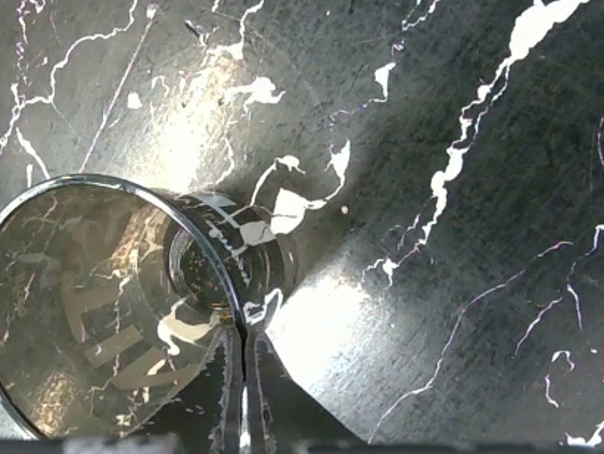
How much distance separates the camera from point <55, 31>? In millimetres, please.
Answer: 245 mm
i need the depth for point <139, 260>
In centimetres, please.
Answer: 22.7 cm
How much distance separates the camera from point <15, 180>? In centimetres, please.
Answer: 26.2 cm
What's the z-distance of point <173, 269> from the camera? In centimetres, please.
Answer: 24.2 cm
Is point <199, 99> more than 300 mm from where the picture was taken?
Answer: No
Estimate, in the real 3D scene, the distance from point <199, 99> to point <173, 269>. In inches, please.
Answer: 2.8 in
